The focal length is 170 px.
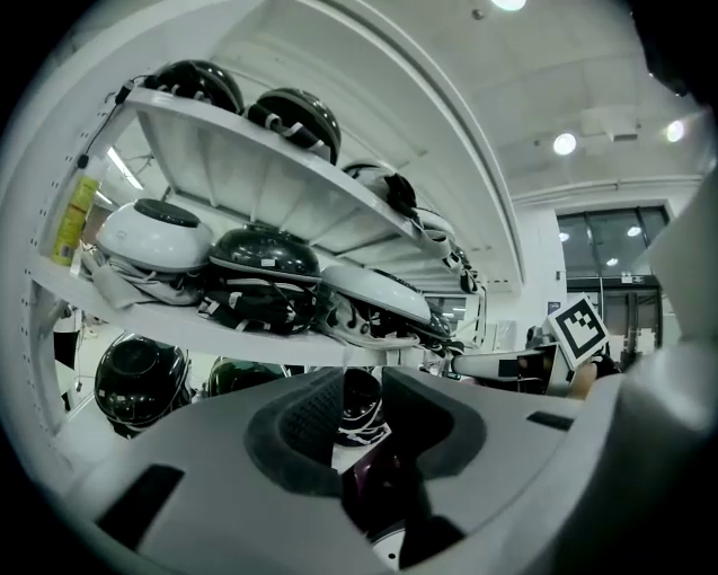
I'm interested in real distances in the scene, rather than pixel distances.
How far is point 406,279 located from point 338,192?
1.00 m

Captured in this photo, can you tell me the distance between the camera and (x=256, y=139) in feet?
0.84

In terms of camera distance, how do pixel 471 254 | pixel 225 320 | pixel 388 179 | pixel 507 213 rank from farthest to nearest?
pixel 471 254
pixel 507 213
pixel 388 179
pixel 225 320

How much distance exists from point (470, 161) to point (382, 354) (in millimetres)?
1317

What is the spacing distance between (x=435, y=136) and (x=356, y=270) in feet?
3.41

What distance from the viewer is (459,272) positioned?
62.7 centimetres

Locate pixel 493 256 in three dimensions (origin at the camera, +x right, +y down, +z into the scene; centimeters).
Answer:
(208.2, -47.6, 221.7)

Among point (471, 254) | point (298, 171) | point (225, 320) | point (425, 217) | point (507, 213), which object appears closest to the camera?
point (225, 320)

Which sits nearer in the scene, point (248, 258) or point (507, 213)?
point (248, 258)

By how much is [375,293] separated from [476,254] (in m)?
2.86

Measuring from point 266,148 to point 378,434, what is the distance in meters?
0.91

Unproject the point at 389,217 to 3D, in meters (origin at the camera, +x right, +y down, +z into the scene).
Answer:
(0.091, -0.211, 0.483)

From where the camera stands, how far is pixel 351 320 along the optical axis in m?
0.48

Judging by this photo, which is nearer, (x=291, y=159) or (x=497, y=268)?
(x=291, y=159)

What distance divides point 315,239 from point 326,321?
526 mm

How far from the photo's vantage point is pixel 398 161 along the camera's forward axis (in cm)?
131.0

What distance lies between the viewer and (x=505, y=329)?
3049 millimetres

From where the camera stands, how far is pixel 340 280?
0.53 m

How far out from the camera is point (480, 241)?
219.1cm

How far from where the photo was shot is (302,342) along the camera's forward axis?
337 millimetres

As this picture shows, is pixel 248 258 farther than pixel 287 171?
No

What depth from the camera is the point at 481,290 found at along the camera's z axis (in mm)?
1106

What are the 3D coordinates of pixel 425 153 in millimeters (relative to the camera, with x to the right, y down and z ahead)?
(530, -1068, 1097)
